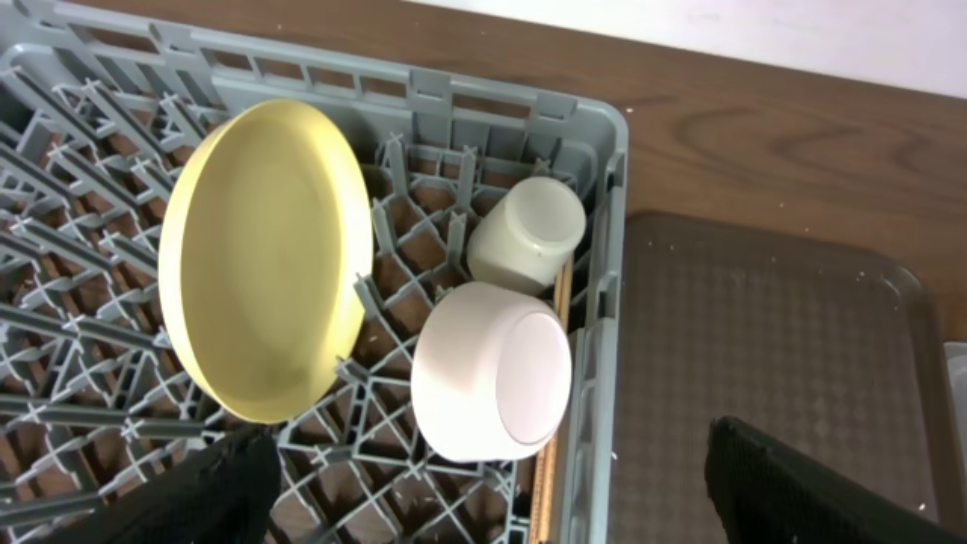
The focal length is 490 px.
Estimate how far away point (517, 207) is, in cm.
32.2
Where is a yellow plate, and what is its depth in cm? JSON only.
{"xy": [266, 259], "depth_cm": 29.2}
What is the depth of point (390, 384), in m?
0.370
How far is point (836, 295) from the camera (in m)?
0.440
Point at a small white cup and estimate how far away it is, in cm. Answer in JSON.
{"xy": [526, 234], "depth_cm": 31.8}
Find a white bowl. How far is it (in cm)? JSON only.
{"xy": [491, 370], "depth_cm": 27.1}
